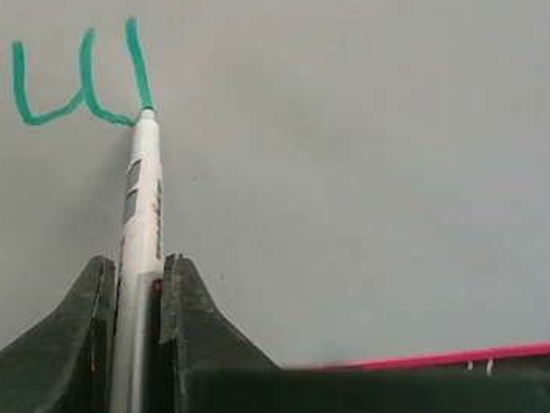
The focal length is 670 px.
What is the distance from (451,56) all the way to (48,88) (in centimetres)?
12.7

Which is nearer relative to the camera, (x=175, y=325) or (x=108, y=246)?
(x=175, y=325)

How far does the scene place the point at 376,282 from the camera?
0.269m

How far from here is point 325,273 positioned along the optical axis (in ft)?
0.851

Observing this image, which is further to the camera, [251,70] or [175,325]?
[251,70]

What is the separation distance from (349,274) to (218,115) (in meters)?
0.088

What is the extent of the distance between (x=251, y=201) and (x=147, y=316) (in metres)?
0.117

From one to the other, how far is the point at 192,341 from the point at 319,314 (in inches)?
7.19

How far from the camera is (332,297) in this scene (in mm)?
268

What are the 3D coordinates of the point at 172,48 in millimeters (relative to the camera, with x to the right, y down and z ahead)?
(-31, -47, 195)

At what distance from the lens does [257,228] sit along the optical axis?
0.786ft

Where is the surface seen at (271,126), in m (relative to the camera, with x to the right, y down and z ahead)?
(-0.002, -0.026, 0.218)

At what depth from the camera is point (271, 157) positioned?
0.225 metres

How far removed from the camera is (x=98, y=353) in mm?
87

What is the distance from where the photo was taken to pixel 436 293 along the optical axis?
28.1 cm

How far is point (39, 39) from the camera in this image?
18.3cm

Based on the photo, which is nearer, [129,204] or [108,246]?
[129,204]

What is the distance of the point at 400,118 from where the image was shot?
230mm

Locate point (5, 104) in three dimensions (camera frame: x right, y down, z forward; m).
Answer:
(-0.080, -0.030, 0.190)

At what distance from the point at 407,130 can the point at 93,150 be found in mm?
105

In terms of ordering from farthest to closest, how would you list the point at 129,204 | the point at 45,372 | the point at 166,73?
the point at 166,73
the point at 129,204
the point at 45,372

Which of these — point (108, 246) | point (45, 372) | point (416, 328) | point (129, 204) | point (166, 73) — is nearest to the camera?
point (45, 372)

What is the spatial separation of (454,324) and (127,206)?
0.176 m
